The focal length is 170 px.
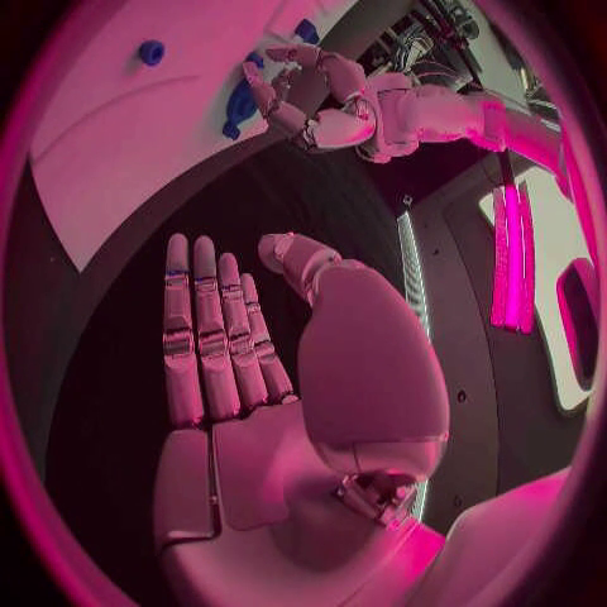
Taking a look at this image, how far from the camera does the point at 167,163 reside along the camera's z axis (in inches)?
5.16

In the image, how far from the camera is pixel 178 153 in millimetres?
137

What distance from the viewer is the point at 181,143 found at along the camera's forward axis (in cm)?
13.0

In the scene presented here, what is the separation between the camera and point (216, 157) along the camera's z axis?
0.750ft

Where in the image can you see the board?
(152,141)

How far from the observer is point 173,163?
14.1 centimetres

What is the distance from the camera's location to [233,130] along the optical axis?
7.24 inches

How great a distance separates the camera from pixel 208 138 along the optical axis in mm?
166
